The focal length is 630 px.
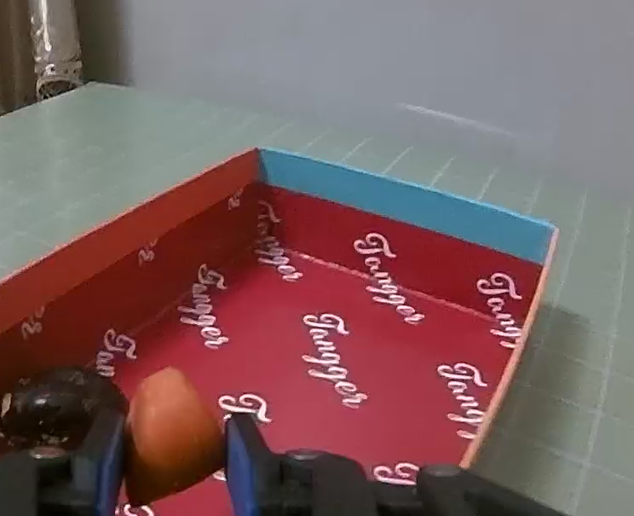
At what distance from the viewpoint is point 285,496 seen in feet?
0.30

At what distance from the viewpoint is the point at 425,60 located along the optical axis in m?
0.55

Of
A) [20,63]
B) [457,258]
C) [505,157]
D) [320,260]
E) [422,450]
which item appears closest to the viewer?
[422,450]

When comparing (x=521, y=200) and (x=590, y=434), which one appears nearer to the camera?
(x=590, y=434)

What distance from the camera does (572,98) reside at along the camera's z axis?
49.7cm

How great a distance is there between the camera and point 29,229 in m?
0.36

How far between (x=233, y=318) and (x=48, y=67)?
542 mm

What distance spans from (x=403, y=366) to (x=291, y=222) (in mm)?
113

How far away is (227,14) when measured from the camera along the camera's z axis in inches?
24.91

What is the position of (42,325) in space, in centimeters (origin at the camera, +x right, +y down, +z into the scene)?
(-10.7, 2.6, 23.2)

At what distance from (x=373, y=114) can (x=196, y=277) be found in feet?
1.10

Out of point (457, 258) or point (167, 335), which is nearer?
point (167, 335)

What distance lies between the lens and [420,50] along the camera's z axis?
1.805ft

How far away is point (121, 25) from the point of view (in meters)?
0.71

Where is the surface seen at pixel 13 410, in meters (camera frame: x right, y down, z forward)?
(-0.100, 0.052, 0.191)

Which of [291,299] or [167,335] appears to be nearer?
[167,335]

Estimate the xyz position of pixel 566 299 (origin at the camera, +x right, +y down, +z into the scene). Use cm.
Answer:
(14.4, 2.2, 34.3)

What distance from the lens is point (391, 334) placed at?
0.978 ft

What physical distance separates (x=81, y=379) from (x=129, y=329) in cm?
7.3

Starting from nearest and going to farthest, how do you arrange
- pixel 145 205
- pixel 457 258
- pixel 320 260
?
1. pixel 145 205
2. pixel 457 258
3. pixel 320 260

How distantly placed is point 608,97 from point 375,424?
0.38 m

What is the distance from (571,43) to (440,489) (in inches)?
19.15

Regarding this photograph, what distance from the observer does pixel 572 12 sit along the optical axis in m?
0.47
